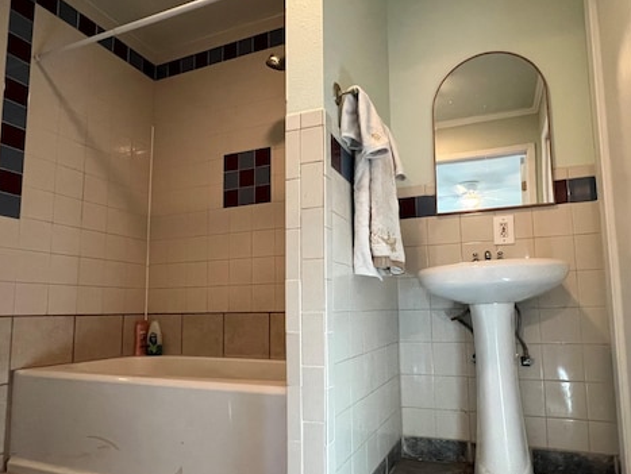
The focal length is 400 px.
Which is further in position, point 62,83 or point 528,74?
point 62,83

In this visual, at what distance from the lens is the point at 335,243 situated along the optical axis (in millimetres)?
1238

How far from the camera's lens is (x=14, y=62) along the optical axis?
206 centimetres

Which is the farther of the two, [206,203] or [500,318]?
[206,203]

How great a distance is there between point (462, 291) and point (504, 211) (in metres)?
0.61

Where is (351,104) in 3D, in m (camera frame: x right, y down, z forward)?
(0.13, -0.44, 1.37)

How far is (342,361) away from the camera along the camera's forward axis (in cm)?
120

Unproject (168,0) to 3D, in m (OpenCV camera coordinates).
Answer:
(-0.86, -1.38, 2.50)

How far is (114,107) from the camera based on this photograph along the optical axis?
2577 millimetres

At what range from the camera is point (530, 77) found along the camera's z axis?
1822 millimetres

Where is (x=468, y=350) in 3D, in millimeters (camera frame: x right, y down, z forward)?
(695, 517, 1740)

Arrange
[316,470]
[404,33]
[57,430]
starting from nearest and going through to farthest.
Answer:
[316,470]
[57,430]
[404,33]

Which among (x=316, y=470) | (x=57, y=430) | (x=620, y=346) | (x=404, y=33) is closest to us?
(x=316, y=470)

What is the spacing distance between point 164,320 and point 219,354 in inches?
18.2

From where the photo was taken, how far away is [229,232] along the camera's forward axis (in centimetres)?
249

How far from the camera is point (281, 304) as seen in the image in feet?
7.47

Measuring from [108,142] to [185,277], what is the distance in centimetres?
92

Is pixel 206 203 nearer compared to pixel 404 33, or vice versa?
pixel 404 33

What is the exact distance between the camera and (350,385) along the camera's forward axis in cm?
125

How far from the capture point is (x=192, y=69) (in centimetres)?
280

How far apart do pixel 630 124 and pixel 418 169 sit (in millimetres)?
849

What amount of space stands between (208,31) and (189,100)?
440 mm

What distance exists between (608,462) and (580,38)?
1788 mm
